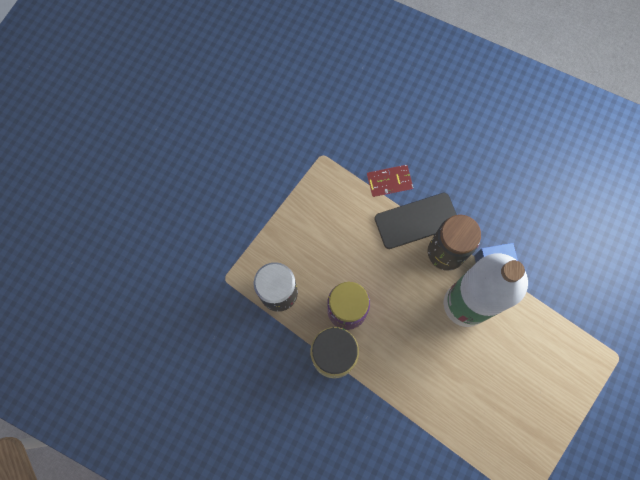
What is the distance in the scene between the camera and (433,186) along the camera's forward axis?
4.041 ft

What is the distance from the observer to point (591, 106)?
127.4 centimetres

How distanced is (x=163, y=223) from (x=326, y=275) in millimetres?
345

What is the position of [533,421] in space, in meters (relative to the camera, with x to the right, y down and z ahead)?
(0.392, 0.333, 1.110)

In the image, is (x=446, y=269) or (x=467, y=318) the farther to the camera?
(x=446, y=269)

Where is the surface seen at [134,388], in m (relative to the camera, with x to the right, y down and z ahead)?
(-0.348, 0.279, 1.135)

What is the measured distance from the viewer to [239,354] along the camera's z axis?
1149 millimetres

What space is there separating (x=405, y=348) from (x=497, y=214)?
1.080ft

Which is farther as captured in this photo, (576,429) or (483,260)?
(576,429)

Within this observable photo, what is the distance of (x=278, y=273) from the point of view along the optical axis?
1.076 m

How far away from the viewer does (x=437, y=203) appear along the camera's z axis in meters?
1.213

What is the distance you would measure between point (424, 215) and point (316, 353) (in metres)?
0.367

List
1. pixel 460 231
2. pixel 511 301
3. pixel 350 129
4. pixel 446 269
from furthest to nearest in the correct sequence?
pixel 350 129, pixel 446 269, pixel 460 231, pixel 511 301

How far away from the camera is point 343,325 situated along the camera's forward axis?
1096 mm

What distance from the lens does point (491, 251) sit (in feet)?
3.712

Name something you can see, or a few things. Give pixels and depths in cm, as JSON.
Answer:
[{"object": "can", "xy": [276, 286], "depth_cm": 107.0}]

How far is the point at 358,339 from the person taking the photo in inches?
45.38

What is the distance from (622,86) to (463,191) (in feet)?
4.574
